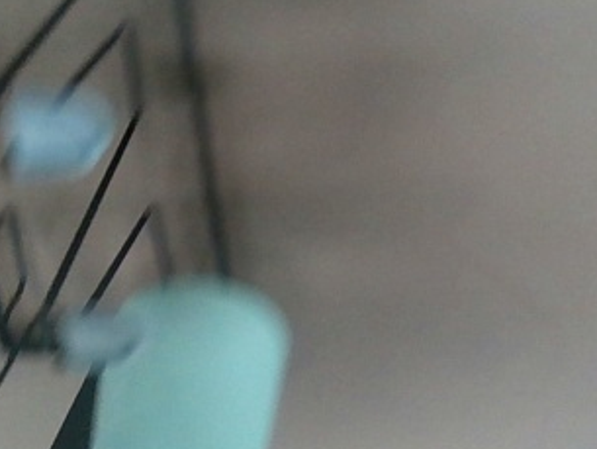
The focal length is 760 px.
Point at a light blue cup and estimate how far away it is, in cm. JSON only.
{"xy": [184, 408], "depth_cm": 26.8}
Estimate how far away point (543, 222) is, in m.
0.369
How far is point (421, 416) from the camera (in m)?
0.435
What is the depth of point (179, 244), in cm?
38.5
